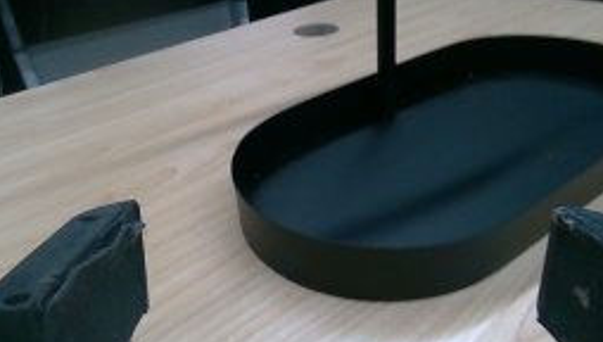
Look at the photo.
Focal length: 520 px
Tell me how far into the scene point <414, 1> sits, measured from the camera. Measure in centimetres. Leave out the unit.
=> 63.2
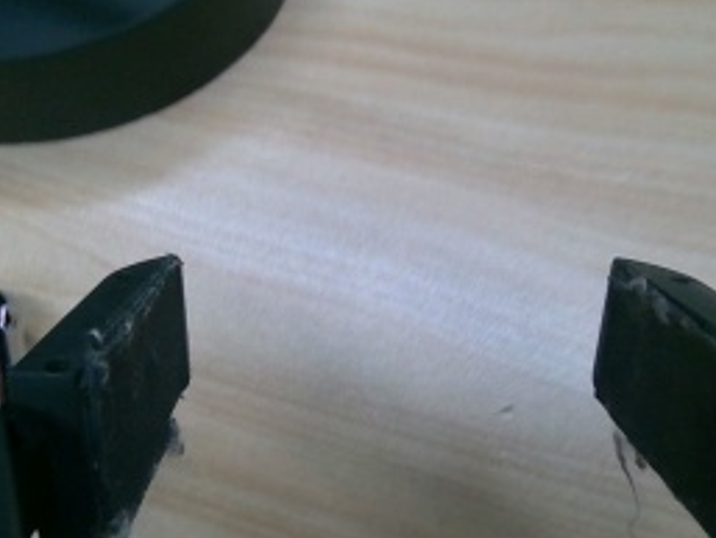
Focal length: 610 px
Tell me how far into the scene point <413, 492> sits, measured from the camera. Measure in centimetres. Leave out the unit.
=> 12.3
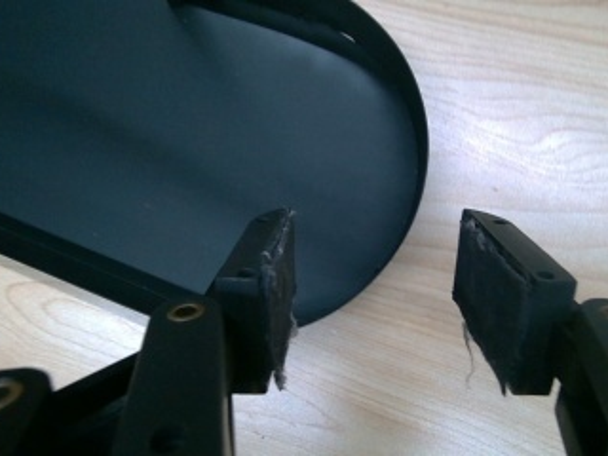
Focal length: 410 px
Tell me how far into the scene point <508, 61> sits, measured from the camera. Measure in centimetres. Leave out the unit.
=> 18.8
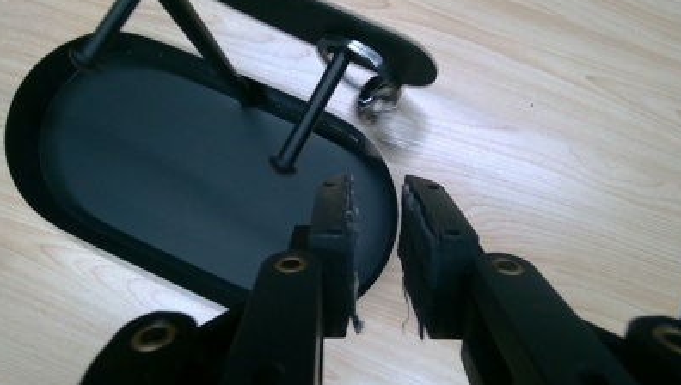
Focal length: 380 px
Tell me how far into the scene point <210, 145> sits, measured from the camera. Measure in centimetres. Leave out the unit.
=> 29.7
